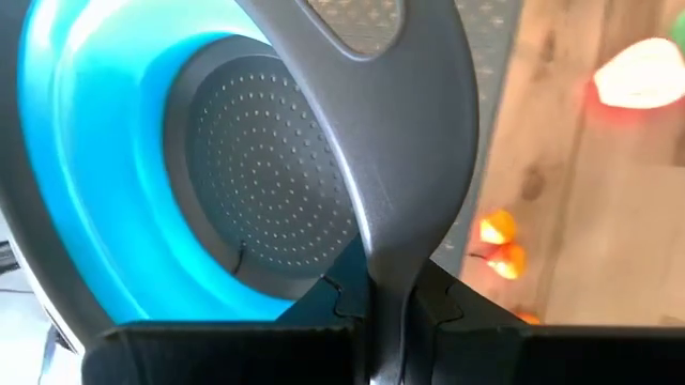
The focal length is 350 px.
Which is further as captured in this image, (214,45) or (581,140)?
(581,140)

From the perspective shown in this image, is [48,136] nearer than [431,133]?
No

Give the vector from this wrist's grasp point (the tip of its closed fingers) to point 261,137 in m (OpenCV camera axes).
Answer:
(-0.048, -0.046, 0.049)

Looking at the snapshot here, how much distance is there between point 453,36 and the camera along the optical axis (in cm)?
6.5

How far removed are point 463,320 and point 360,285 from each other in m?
0.02

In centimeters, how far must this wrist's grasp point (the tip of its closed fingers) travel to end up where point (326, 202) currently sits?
4.9

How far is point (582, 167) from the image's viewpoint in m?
0.33

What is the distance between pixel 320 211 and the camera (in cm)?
15.4

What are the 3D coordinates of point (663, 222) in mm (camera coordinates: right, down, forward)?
(290, 24, 313)

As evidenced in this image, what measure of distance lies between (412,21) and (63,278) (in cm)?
18.8

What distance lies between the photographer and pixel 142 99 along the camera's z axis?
0.545ft

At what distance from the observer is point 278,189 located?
0.16 meters

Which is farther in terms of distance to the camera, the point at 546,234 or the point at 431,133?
the point at 546,234

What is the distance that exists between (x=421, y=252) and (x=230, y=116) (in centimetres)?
12.4

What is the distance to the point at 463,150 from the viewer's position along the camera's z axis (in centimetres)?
6.9

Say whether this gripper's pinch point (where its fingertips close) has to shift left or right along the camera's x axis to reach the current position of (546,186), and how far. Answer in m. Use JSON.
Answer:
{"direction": "right", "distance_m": 0.191}

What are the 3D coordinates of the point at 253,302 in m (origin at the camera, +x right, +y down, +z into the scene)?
(-0.046, 0.053, 0.172)

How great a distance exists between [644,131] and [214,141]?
0.37m

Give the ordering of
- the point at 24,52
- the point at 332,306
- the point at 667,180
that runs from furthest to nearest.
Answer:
the point at 667,180 → the point at 24,52 → the point at 332,306

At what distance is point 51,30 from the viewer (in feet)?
0.46

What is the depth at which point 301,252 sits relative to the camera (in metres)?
0.16

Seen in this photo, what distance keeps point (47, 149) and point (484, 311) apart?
0.20 meters

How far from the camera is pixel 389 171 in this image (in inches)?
2.79

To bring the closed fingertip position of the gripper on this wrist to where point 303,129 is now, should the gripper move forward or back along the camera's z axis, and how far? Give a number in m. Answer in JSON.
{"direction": "forward", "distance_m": 0.038}

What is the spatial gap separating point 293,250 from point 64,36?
13.2cm

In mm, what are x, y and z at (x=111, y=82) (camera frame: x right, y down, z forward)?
(-107, -52, 157)

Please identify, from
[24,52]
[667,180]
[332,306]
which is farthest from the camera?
[667,180]
